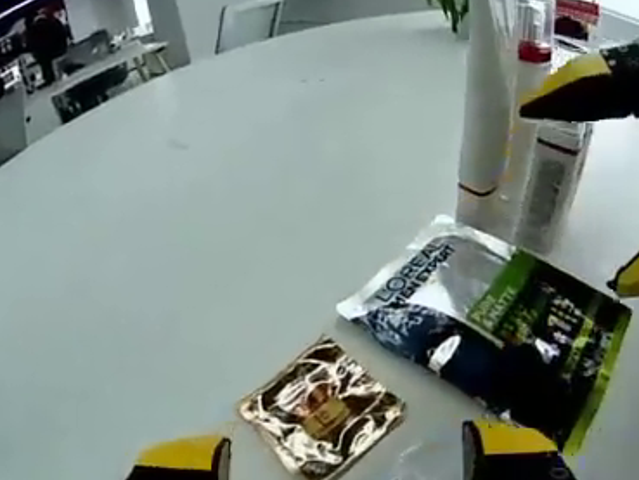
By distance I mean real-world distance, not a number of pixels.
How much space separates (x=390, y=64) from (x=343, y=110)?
24.7 cm

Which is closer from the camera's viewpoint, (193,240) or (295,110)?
(193,240)

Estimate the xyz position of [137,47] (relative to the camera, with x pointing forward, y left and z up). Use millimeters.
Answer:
(2297, 1407, 1501)

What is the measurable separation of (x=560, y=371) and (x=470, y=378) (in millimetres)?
54

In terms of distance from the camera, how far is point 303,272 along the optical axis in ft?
0.81

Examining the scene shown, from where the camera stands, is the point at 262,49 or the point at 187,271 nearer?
the point at 187,271

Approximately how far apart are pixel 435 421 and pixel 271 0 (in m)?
1.44

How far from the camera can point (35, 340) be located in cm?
22.8

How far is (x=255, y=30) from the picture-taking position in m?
1.22

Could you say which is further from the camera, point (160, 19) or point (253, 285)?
point (160, 19)

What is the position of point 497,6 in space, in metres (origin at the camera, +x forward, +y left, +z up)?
(0.154, -0.096, 0.131)

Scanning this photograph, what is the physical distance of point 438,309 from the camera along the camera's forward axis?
0.666 feet

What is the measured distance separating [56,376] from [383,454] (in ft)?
0.74

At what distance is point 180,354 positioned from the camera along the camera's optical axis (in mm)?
208

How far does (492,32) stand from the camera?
0.531ft

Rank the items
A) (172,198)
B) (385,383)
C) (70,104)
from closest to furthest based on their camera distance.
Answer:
(385,383) < (172,198) < (70,104)

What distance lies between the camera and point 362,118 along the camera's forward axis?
42.9 cm

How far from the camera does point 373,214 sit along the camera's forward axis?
284 millimetres

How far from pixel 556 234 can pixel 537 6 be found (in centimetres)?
16.5

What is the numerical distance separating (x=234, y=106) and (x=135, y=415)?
1.562 feet

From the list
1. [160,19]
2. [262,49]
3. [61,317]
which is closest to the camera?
[61,317]

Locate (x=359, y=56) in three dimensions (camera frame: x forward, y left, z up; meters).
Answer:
(0.694, -0.080, 0.384)

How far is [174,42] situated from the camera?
2.44 metres
